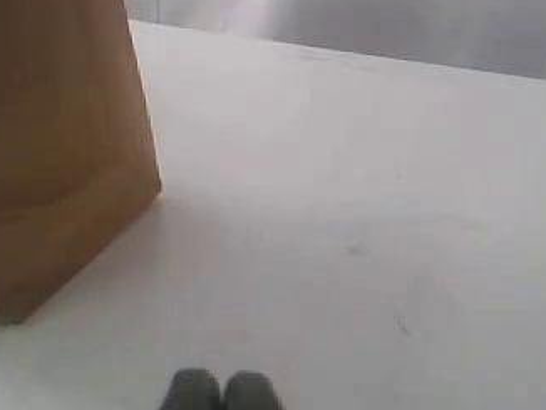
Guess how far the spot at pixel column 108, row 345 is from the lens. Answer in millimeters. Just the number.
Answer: 400
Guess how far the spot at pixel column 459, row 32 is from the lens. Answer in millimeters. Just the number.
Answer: 800
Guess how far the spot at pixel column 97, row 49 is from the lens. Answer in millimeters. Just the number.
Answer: 396
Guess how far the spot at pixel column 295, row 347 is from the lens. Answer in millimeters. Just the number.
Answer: 405
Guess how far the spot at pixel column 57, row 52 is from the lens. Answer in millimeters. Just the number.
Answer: 366
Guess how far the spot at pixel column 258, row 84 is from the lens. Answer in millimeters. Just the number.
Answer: 696
